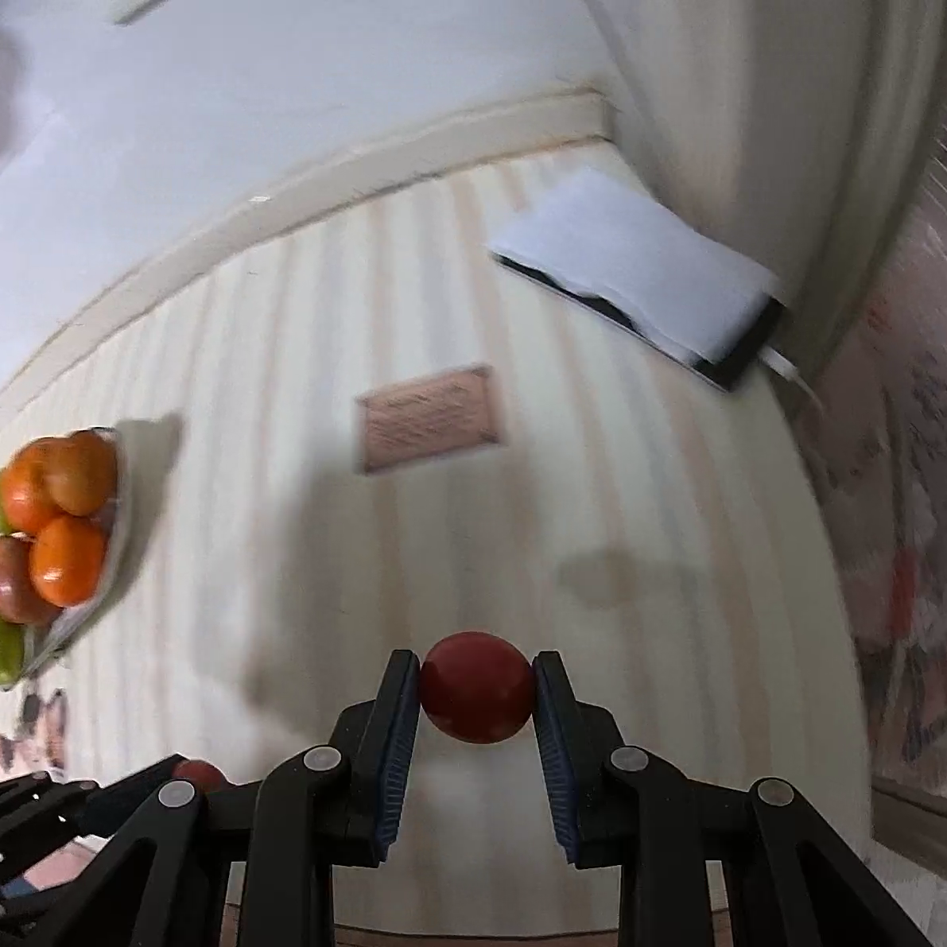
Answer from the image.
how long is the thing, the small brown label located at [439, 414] Around 6.9 cm, longest side.
